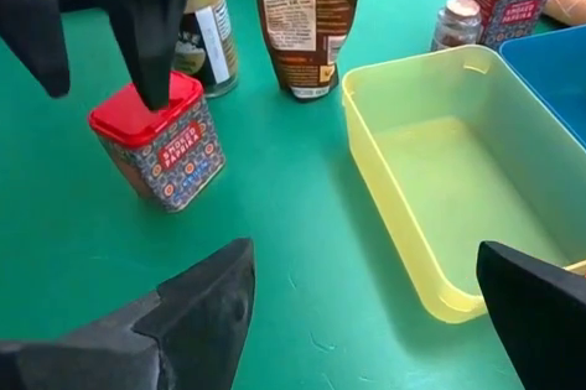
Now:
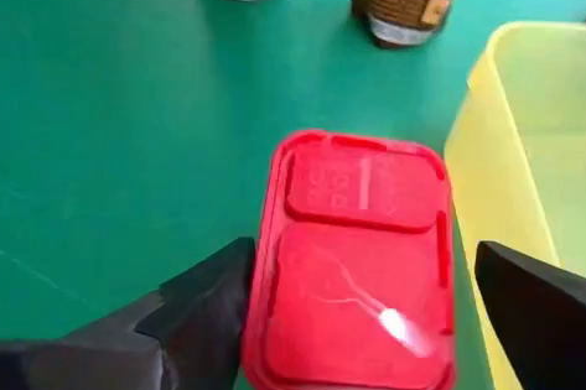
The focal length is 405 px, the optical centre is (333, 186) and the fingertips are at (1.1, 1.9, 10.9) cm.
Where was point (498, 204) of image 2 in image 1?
[379, 178]
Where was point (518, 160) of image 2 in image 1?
[375, 149]
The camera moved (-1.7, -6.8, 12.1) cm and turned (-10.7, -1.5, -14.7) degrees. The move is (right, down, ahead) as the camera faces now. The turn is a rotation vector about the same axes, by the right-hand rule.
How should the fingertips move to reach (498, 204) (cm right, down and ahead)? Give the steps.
In image 1: (379, 178)
Lens distortion: small
With the camera's turn undone = (379, 178) rotated by (10.7, 1.5, 14.7) degrees = (401, 116)
Disparity in x = 401 - 498 = -97 px
Pixels from centre = 401 - 333 = 68 px
Depth = (focal length × move right - pixels from centre × move ahead) / disparity = (405 × (-1.7) - 68 × 12.1) / (-97) = (-688.5 - 822.8) / (-97) = -1511.3 / (-97) = 15.6 cm
Right of the camera = (x - centre x) × depth / focal length = (498 - 333) × 15.6 / 405 = 6.4 cm
Down from the camera = (y - centre y) × depth / focal length = (204 - 186) × 15.6 / 405 = 0.7 cm
From the fingertips = (right, down, depth) - fingertips = (6.4, 0.7, 15.6) - (1.1, 1.9, 10.9) = (5.3, -1.2, 4.7) cm
Is that point where the fingertips would close? no
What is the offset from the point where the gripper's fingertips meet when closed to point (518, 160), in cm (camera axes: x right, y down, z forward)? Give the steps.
In image 1: (375, 149)
Lens distortion: small
With the camera's turn undone = (375, 149) rotated by (10.7, 1.5, 14.7) degrees = (405, 85)
Disparity in x = 405 - 518 = -113 px
Pixels from centre = 405 - 333 = 72 px
Depth = (focal length × move right - pixels from centre × move ahead) / disparity = (405 × (-1.7) - 72 × 12.1) / (-113) = (-688.5 - 871.2) / (-113) = -1559.7 / (-113) = 13.8 cm
Right of the camera = (x - centre x) × depth / focal length = (518 - 333) × 13.8 / 405 = 6.3 cm
Down from the camera = (y - centre y) × depth / focal length = (160 - 186) × 13.8 / 405 = -0.9 cm
From the fingertips = (right, down, depth) - fingertips = (6.3, -0.9, 13.8) - (1.1, 1.9, 10.9) = (5.2, -2.8, 2.9) cm
Is that point where the fingertips would close? no
